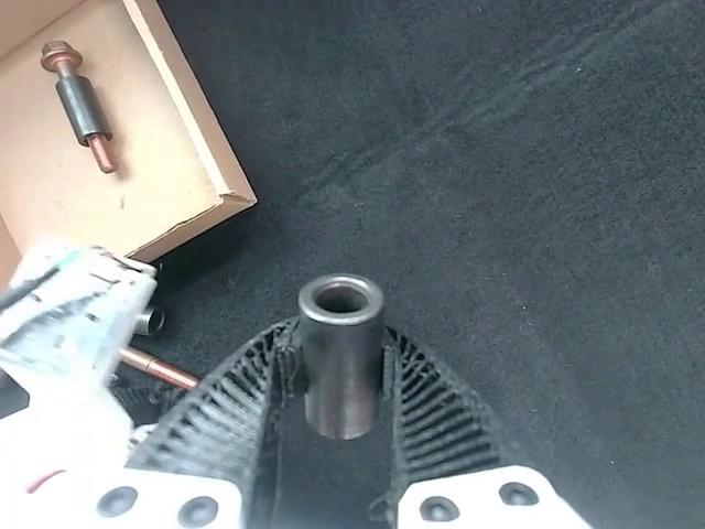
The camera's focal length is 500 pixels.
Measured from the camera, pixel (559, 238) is 24.7 cm away.
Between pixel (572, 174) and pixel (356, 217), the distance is 10.9 cm.
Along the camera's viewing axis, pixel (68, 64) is 27.2 cm out.
